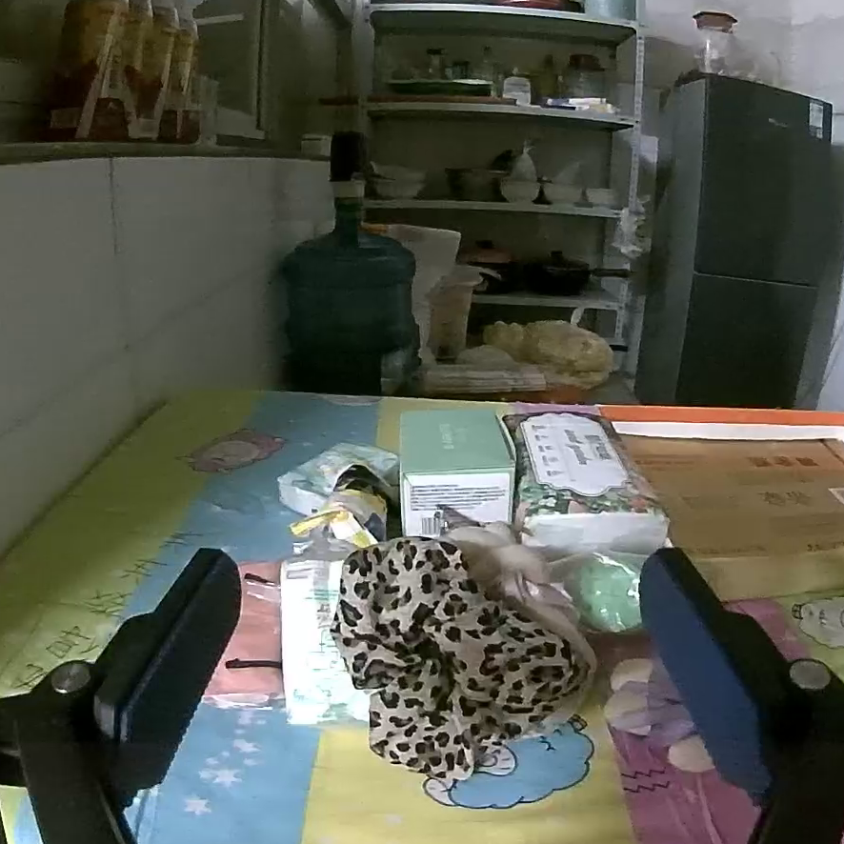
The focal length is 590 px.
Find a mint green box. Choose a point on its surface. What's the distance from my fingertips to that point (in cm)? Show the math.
Where the fingertips would meet: pixel (441, 547), depth ≈ 13.1 cm
Mint green box: pixel (456, 450), depth ≈ 34.3 cm
Ahead = object depth − fingertip depth = 34.3 − 13.1 = 21.2 cm
Right of the fingertips ≈ 0.9 cm
Down from the fingertips ≈ -0.2 cm
Straight-line distance = √(ahead² + right² + down²) = √(21.2² + 0.9² + (-0.2)²) = 21.2 cm
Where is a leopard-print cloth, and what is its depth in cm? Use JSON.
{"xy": [461, 677], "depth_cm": 21.4}
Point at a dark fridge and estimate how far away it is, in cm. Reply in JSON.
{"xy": [747, 217], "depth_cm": 180.7}
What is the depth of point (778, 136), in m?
1.66
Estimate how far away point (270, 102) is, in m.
1.19
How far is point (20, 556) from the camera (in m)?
0.31
